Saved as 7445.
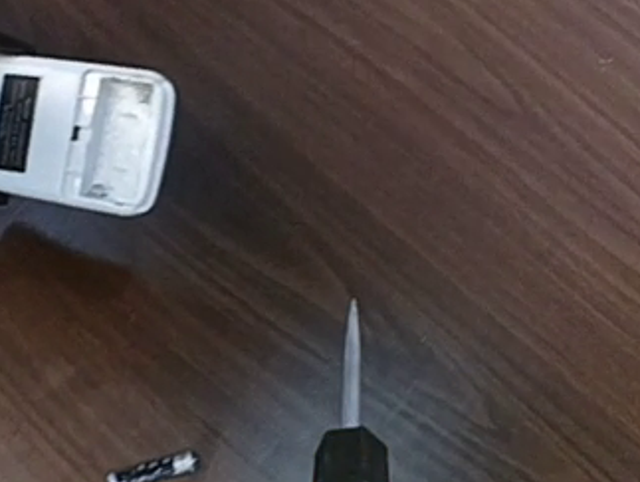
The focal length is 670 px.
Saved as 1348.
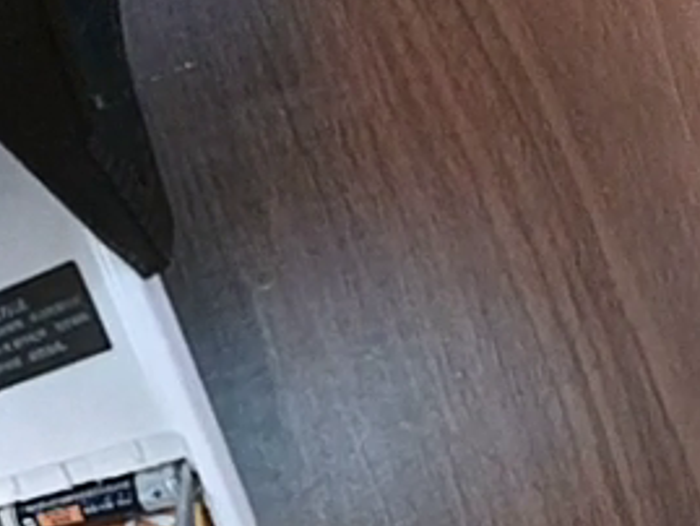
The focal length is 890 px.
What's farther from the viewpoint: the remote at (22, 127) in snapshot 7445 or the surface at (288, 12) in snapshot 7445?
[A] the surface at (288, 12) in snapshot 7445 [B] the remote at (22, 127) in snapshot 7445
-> A
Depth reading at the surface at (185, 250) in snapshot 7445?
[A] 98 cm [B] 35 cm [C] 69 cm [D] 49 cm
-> B
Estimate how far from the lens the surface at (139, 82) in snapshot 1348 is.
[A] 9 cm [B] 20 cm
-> B
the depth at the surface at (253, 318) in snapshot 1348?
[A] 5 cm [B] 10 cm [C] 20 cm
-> C
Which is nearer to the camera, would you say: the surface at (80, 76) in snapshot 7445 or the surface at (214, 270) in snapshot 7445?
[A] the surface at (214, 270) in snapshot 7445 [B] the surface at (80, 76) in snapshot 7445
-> B
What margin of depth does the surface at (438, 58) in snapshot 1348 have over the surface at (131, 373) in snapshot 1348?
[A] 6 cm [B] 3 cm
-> A
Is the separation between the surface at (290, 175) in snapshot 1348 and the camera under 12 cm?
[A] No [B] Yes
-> A
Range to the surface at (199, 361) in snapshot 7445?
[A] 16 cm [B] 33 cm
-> B
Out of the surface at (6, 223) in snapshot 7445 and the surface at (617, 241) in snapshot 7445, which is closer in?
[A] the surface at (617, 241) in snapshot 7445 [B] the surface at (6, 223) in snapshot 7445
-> B
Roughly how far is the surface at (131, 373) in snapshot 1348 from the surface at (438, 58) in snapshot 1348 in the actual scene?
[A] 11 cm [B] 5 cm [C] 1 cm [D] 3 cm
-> A
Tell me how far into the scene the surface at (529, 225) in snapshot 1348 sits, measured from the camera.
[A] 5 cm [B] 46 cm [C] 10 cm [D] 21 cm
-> D
